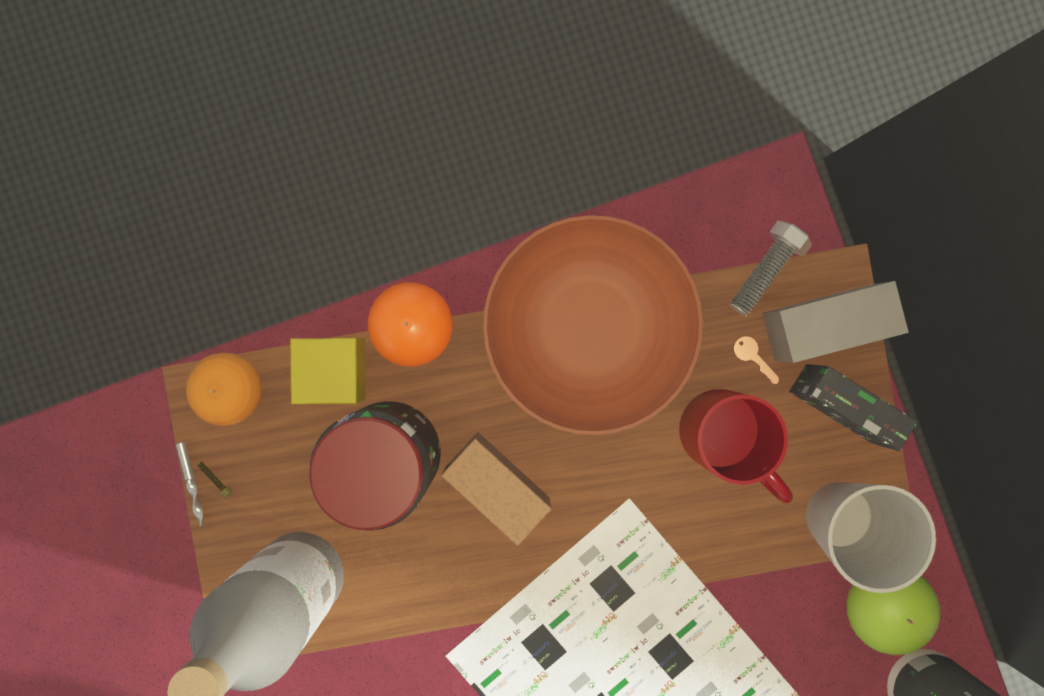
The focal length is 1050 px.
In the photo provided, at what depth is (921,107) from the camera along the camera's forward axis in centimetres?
118.4

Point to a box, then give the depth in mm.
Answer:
(497, 488), 848 mm

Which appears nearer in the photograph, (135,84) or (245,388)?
(245,388)

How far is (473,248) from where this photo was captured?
155.3 centimetres

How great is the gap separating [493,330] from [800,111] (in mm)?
869

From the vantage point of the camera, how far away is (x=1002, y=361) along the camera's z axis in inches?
47.79

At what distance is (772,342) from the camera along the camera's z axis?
902 millimetres

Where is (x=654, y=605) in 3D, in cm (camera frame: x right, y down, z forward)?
(11.5, 22.3, 91.4)

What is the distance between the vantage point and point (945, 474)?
1.53m

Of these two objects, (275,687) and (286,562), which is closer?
(286,562)

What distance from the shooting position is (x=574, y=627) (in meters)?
0.91

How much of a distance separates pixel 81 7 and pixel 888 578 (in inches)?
53.61

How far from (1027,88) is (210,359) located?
766 millimetres

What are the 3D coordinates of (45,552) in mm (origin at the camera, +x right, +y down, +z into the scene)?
(-412, 177, 911)

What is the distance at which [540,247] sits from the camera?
88.6 cm

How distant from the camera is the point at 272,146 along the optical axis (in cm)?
155.0

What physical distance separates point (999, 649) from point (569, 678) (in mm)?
945

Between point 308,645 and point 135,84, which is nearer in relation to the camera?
point 308,645
